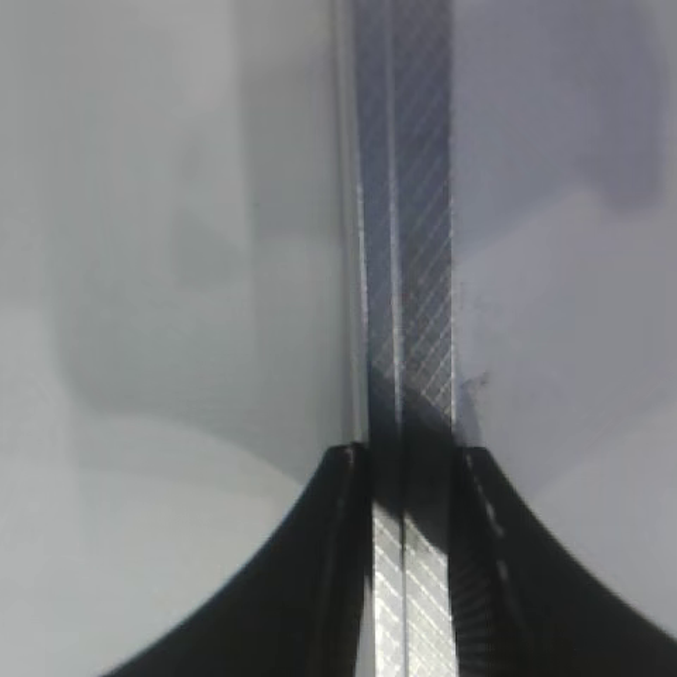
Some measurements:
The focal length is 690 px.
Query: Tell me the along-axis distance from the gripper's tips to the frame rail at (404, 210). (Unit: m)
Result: 0.023 m
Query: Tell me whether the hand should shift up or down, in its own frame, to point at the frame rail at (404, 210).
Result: Up
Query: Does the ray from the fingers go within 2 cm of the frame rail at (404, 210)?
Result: No
